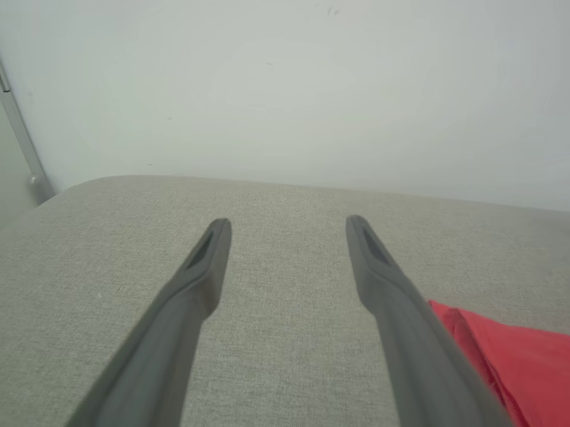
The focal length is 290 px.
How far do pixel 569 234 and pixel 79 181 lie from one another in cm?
99.2

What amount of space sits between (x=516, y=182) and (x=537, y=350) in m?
0.549

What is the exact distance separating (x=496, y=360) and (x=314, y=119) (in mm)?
501

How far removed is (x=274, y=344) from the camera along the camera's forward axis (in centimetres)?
22.9

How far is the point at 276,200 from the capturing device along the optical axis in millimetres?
421

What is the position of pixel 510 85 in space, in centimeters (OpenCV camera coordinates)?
(42.7, -24.4, 50.7)

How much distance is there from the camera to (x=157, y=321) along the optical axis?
0.221 ft

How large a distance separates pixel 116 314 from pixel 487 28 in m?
0.675

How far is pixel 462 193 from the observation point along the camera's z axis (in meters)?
0.635

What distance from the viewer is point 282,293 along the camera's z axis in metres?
0.271

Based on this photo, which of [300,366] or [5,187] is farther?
[5,187]

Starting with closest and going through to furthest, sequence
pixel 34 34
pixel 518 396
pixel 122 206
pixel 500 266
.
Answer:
pixel 518 396, pixel 500 266, pixel 122 206, pixel 34 34

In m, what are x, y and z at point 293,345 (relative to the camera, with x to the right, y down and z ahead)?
(0.006, 0.103, 0.229)

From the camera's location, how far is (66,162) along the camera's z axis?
0.718 meters

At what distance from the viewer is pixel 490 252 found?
1.073 feet

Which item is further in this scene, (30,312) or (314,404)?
(30,312)

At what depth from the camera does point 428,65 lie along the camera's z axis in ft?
1.663

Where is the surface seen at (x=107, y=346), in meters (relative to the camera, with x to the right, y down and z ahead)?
(-0.134, 0.101, 0.226)

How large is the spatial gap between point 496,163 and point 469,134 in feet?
0.323

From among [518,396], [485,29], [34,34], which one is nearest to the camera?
[518,396]

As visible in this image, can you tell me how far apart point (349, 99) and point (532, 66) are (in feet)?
1.117

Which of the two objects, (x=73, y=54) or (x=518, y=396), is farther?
(x=73, y=54)

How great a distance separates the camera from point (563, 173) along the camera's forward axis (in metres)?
0.585
